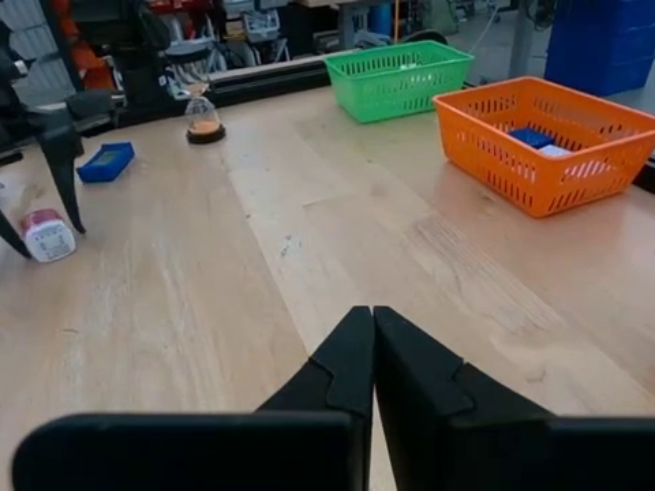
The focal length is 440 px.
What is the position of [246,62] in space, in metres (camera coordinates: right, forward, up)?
(-0.393, 2.142, 0.888)

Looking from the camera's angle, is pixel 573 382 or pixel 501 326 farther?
pixel 501 326

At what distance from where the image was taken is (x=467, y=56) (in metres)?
0.50

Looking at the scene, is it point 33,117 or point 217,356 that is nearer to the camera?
point 217,356

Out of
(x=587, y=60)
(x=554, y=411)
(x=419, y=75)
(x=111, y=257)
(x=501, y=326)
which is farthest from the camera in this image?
(x=587, y=60)

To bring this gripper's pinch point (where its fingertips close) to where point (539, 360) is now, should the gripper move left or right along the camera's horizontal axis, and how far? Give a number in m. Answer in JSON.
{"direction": "right", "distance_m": 0.099}

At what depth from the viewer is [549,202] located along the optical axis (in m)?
0.32

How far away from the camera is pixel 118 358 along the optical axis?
0.840 ft

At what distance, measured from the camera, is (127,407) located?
0.23 m

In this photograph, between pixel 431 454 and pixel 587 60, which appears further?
pixel 587 60

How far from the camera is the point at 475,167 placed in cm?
37.7

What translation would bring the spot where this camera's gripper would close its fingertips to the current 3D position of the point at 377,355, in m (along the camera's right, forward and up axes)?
(-0.001, -0.025, -0.002)

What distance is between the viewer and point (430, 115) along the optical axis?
519 mm

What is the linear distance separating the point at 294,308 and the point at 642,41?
10.598 ft

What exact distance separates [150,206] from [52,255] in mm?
90

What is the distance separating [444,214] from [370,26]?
357.9 cm

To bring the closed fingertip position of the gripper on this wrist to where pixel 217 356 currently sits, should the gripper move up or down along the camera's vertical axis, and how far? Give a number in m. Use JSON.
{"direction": "down", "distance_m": 0.044}

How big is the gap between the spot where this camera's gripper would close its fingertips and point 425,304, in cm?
16.8

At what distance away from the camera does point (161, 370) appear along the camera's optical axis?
9.67 inches

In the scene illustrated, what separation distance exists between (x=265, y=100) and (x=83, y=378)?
46.6 centimetres

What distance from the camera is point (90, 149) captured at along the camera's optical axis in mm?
528

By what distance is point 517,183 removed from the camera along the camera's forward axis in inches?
13.08

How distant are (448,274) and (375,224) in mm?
78

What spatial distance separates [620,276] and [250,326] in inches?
9.08

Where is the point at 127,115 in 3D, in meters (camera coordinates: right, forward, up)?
(-0.259, 0.573, 0.169)

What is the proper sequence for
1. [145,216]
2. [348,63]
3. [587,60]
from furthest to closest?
[587,60]
[348,63]
[145,216]

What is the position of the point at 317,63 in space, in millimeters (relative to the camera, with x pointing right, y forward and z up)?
(-15, 669, 275)
